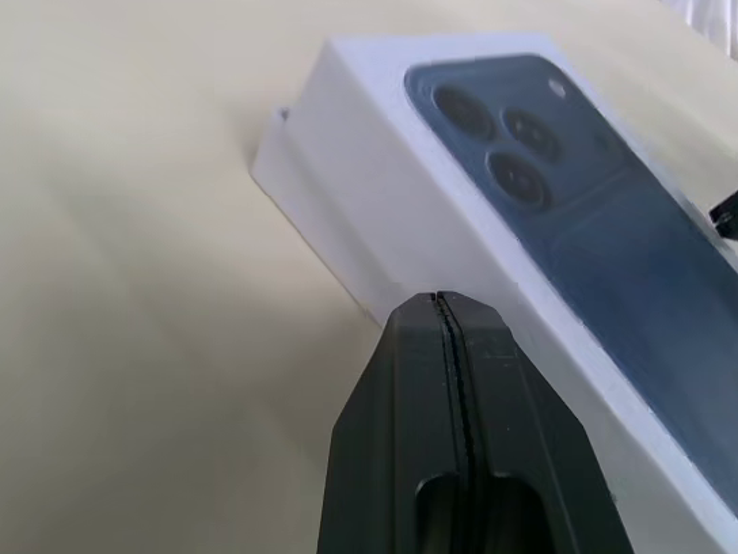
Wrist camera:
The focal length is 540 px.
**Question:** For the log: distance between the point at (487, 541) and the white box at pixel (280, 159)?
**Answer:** My estimate is 3.7 in.

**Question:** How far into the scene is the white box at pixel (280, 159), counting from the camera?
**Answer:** Looks like 5.0 in.

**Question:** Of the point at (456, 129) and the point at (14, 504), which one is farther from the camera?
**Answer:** It's the point at (456, 129).

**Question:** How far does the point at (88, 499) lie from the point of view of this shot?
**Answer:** About 3.3 in from the camera.

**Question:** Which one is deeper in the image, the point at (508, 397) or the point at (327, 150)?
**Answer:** Probably the point at (327, 150).

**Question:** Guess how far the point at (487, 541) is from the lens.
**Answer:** I'd say 2.4 in.

